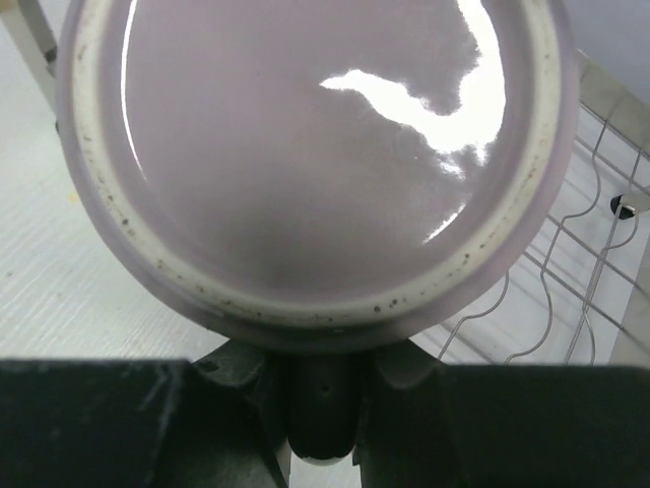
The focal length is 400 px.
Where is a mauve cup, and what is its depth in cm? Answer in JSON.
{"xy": [325, 153], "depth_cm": 7.8}
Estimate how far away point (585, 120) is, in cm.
39.4
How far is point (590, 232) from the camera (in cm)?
35.3
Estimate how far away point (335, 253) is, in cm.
7.7
